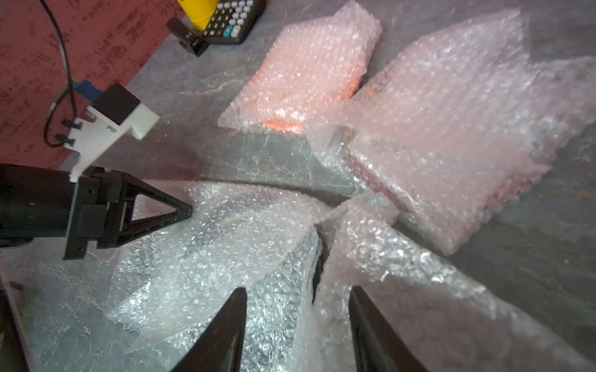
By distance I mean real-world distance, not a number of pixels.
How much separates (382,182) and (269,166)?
0.138 meters

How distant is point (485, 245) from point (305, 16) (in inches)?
15.72

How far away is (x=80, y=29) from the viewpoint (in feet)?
1.539

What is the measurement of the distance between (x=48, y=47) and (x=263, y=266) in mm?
651

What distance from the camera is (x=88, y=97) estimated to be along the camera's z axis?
0.193m

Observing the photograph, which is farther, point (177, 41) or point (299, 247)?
point (177, 41)

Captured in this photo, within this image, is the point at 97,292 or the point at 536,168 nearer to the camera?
the point at 536,168

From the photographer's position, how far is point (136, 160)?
0.361m

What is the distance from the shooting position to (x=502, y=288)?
0.486ft

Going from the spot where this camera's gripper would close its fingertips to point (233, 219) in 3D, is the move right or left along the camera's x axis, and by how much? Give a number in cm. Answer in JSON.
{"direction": "left", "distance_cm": 6.4}

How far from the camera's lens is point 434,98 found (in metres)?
0.187

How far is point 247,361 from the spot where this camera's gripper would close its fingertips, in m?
0.119

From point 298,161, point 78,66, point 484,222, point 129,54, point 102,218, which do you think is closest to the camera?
point 484,222

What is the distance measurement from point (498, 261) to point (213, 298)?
0.755ft

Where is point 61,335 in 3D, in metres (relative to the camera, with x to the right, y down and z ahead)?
(-0.293, 0.181, 0.262)

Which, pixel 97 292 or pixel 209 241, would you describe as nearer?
pixel 209 241

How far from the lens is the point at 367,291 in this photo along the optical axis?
0.128 m

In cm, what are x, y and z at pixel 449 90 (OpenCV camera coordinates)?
(13.8, -7.6, 18.5)

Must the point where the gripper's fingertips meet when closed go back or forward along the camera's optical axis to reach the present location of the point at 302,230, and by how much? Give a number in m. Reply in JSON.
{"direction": "forward", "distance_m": 0.077}

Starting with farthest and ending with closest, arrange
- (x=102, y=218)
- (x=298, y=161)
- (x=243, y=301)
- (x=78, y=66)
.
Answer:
(x=78, y=66), (x=298, y=161), (x=102, y=218), (x=243, y=301)

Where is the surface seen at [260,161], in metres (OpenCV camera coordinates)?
(-0.043, -0.025, 0.268)

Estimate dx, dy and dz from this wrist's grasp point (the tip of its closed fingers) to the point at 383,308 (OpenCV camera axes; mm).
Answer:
(53, 19, 29)

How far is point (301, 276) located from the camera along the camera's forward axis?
0.532 feet

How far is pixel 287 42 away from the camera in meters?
0.287

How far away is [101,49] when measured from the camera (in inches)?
19.93

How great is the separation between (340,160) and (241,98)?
14.7 centimetres

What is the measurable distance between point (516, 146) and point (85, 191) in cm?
33.6
